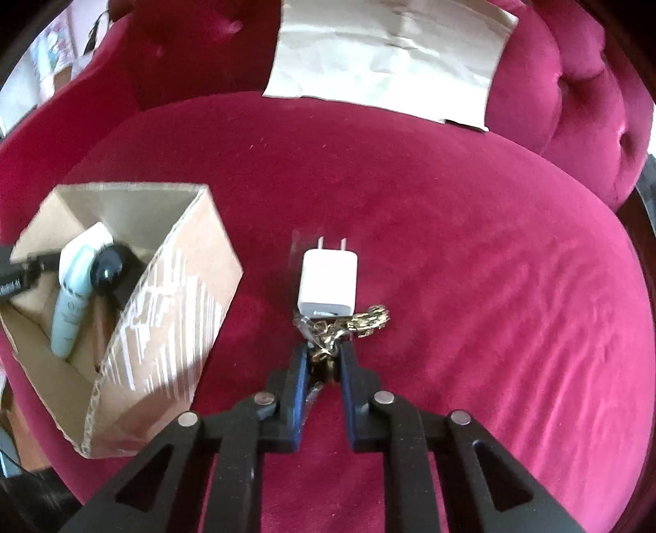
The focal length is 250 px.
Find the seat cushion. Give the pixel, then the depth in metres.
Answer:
(492, 254), 0.148 metres

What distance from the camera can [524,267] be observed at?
0.143 metres

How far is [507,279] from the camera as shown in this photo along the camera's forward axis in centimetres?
13.9

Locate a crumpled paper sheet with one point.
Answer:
(390, 53)

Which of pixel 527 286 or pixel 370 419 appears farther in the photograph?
pixel 527 286

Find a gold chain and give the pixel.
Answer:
(357, 324)

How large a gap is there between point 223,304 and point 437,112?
0.314 metres

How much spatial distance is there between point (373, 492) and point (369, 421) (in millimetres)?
58

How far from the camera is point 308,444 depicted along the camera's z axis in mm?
98

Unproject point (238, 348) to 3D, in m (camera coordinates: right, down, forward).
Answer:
(-0.044, 0.035, 0.119)

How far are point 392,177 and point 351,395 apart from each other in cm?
16.5

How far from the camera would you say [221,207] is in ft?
0.542

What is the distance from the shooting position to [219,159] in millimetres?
195

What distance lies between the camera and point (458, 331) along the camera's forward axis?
0.123 metres

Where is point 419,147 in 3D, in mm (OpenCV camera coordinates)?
(93, -129, 206)

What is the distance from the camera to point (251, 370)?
0.114 m

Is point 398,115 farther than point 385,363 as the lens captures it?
Yes

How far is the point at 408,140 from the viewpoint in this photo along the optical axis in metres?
0.211

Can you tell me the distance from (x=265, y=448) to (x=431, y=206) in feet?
0.585
